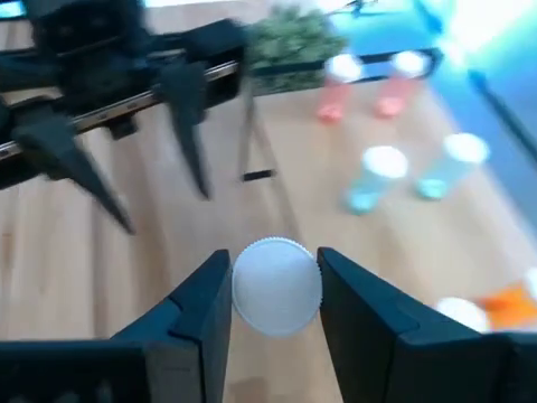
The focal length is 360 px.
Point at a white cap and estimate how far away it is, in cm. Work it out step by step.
Location: (275, 269)
Edge pixels: (277, 237), (277, 336)
Size in the image = 336 - 237 = 99 px
True size ≈ 2.6 cm
Depth = focal length · true size / size in the image = 360 · 2.6 / 99 = 9.5 cm
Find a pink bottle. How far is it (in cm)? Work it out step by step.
Location: (410, 62)
Edge pixels: (381, 116), (416, 51)
Size in the image = √((416 - 381)² + (116 - 51)²) = 74 px
True size ≈ 6.6 cm
Depth = focal length · true size / size in the image = 360 · 6.6 / 74 = 32.1 cm
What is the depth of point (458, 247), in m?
0.301
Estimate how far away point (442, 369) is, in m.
0.049
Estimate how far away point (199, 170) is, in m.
0.221
